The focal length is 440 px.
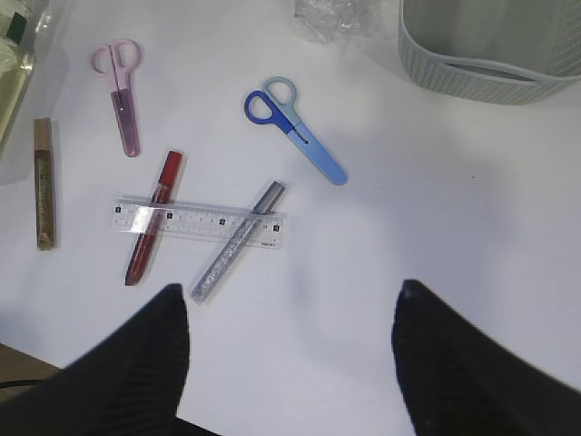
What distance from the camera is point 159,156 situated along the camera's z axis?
0.436 metres

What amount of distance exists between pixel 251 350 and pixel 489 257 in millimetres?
221

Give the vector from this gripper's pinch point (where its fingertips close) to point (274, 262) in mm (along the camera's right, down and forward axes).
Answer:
(-15, 30, 284)

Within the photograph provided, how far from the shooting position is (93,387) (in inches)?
2.85

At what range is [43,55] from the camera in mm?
471

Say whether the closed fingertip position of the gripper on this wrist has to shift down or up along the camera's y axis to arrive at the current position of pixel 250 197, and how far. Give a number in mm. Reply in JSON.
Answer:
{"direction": "up", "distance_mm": 29}

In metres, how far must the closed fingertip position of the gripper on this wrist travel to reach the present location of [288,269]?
0.283

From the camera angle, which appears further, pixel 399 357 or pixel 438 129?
pixel 438 129

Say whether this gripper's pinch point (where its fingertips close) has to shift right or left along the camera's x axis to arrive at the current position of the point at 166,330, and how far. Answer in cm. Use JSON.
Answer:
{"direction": "left", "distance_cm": 2.7}

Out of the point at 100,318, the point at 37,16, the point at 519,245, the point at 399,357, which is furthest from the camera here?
the point at 37,16

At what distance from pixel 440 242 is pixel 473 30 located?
0.197 meters

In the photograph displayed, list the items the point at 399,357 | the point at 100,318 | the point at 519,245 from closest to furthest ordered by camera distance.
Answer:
the point at 399,357 → the point at 519,245 → the point at 100,318

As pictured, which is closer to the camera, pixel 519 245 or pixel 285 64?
pixel 519 245

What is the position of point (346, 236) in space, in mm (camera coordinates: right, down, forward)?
(48, 32, 400)

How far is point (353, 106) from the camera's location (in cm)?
41.7

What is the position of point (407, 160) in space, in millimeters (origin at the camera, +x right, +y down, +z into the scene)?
(104, -37, 403)

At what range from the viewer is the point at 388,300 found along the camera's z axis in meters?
0.387

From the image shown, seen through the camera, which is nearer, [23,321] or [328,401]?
[328,401]

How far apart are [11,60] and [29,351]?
0.283 metres

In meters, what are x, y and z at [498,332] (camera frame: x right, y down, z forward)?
(0.170, 0.109, 0.371)

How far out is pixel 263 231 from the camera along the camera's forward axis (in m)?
0.397

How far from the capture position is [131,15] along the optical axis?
1.524 ft

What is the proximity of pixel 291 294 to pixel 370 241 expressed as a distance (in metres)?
0.085

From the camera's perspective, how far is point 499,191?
1.273ft

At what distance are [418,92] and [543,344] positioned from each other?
23.9cm

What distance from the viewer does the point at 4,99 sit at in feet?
1.499
